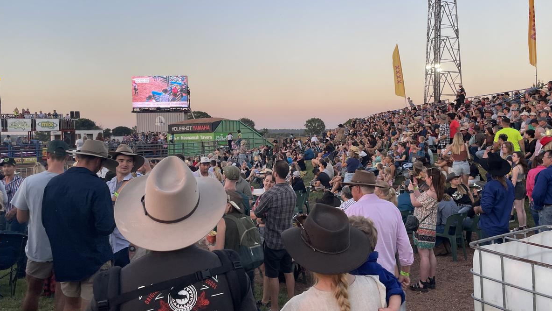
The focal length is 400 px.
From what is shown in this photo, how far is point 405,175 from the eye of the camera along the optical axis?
38.8ft

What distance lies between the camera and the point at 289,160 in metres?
16.9

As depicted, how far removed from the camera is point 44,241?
362cm

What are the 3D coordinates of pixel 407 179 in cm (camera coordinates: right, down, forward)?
(347, 63, 1040)

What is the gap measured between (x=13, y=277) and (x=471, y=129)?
12.9 m

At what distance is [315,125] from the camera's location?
77.1m

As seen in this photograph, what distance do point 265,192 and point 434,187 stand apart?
221cm

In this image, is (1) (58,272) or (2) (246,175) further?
(2) (246,175)

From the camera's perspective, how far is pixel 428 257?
207 inches

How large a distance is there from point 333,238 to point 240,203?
2313 millimetres

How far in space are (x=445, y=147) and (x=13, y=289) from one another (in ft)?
39.7

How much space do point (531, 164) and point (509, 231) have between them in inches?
129

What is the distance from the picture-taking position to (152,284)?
5.08 feet

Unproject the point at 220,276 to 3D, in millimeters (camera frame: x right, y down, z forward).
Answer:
(-232, 502, 1651)

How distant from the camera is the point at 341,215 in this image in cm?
203

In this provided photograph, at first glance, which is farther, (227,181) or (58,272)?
(227,181)

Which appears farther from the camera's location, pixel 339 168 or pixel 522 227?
pixel 339 168

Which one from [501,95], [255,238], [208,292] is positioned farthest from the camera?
[501,95]

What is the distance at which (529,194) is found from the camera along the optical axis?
6.76 m

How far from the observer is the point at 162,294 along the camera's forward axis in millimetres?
1548

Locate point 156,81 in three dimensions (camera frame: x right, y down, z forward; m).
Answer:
(-15.12, -9.37, 50.68)

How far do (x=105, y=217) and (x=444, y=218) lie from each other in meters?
5.15

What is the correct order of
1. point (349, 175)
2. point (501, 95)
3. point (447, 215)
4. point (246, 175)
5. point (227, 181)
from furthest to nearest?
point (501, 95) → point (246, 175) → point (349, 175) → point (447, 215) → point (227, 181)
